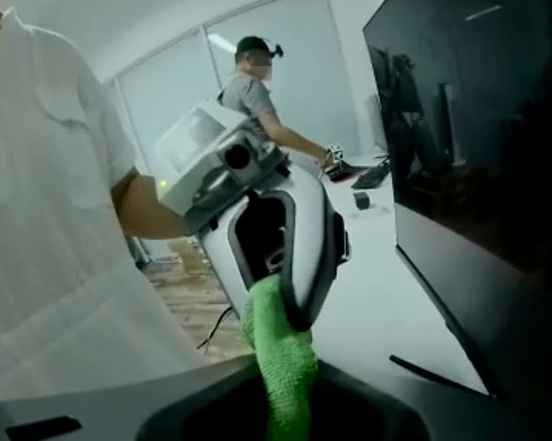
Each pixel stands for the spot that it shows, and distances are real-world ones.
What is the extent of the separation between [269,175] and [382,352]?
1.111 ft

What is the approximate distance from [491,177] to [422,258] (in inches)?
7.49

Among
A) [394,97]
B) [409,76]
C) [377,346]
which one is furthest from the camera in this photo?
[377,346]

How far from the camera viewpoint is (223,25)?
72.33 inches

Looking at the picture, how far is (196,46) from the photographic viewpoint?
1983 mm

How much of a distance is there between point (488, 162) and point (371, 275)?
1.377 ft

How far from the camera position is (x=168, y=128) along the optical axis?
2377 millimetres

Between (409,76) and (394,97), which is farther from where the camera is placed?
(394,97)

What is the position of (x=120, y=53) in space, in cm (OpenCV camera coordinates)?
(-181.5, -195.7, 214.0)

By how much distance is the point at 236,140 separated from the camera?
6.26 inches

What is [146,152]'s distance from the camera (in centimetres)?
254.7

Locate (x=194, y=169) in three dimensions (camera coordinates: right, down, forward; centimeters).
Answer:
(-6.2, -3.9, 17.3)

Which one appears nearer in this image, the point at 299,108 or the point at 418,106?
the point at 418,106

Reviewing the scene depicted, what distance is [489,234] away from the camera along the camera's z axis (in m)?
0.140

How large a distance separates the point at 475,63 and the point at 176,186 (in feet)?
0.761

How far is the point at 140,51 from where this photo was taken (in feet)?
6.881

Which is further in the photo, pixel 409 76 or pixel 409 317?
pixel 409 317

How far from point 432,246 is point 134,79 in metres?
3.146

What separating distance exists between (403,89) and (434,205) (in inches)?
5.30

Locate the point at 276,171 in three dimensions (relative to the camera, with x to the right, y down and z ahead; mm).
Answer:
(0, -36, 168)

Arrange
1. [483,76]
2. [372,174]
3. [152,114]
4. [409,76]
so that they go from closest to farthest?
[483,76]
[409,76]
[372,174]
[152,114]

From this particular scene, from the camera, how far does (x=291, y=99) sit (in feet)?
6.496

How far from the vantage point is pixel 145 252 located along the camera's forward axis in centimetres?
307.6
